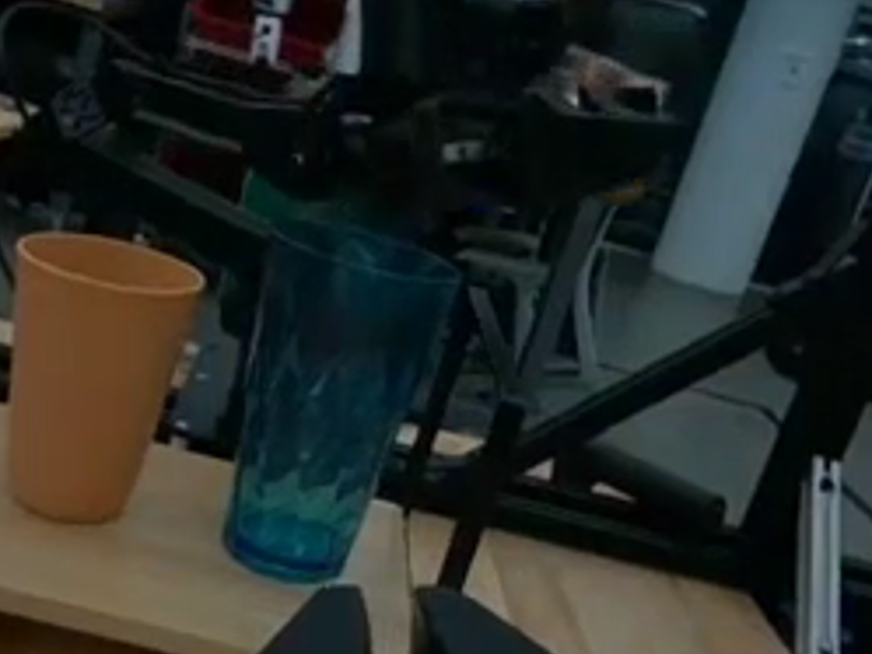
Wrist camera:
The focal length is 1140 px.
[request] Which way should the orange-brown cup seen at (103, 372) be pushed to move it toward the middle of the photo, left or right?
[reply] right
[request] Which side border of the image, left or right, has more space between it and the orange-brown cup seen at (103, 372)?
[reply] right
